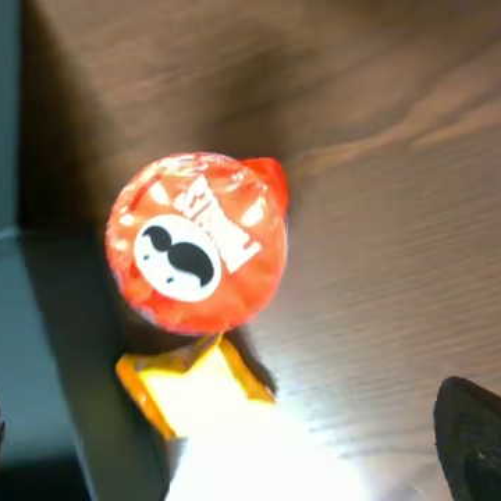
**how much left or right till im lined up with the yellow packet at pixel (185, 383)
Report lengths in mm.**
15 millimetres left.

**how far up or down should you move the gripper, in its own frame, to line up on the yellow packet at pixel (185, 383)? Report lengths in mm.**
110 millimetres down.

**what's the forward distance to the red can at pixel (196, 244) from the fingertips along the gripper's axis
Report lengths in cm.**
9.1 centimetres.

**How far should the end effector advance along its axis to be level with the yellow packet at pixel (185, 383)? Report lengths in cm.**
13.5 centimetres.

